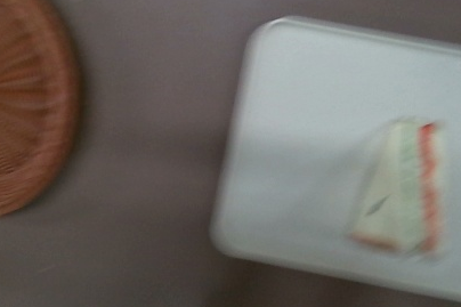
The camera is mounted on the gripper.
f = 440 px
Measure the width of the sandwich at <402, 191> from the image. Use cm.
That'd be about 8.1 cm.

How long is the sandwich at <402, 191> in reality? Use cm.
Estimated 14.9 cm.

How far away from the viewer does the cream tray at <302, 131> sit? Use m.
Depth: 0.478 m.

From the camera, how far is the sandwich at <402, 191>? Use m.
The depth is 0.485 m.

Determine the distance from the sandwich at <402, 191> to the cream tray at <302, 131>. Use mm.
Around 129 mm, point to point.

